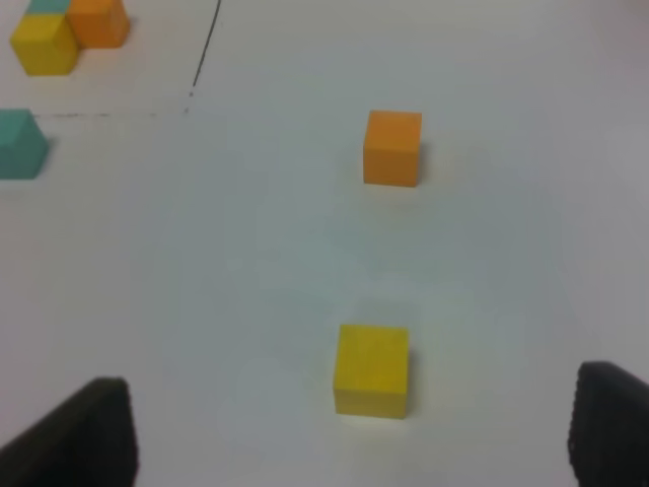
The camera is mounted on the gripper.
farther one between the yellow cube seen at x=372, y=370 and the orange cube seen at x=392, y=149: The orange cube
range to the teal cube seen at x=20, y=145: 45 centimetres
further back: the surface at x=48, y=374 or the surface at x=517, y=122: The surface at x=517, y=122
depth reading for the surface at x=564, y=67: 52 centimetres
the surface at x=618, y=161 camera range: 45 centimetres
the surface at x=198, y=182 distance to camera: 45 centimetres
the surface at x=33, y=207 depth from viewpoint: 44 centimetres
estimated depth of the surface at x=239, y=110: 50 centimetres
